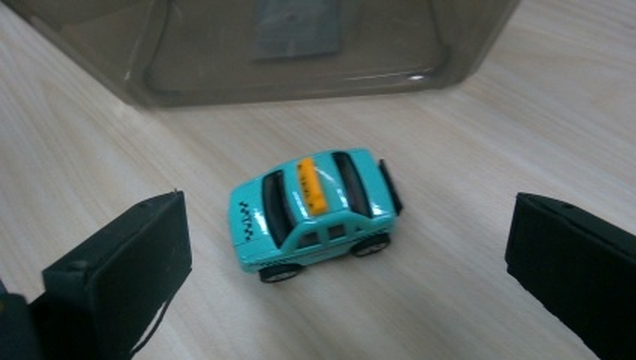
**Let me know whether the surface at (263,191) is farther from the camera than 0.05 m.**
yes

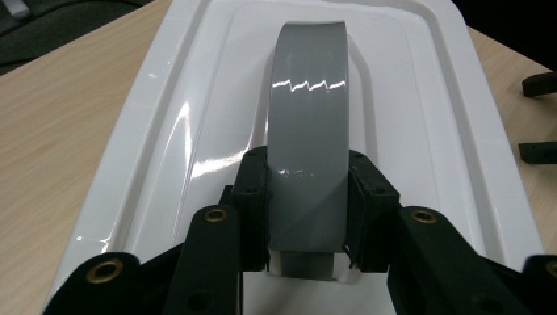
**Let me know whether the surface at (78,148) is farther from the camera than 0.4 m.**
no

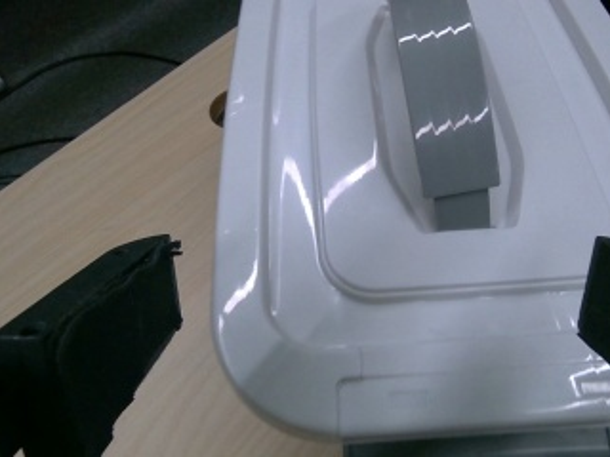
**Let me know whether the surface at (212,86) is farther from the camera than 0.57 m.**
no

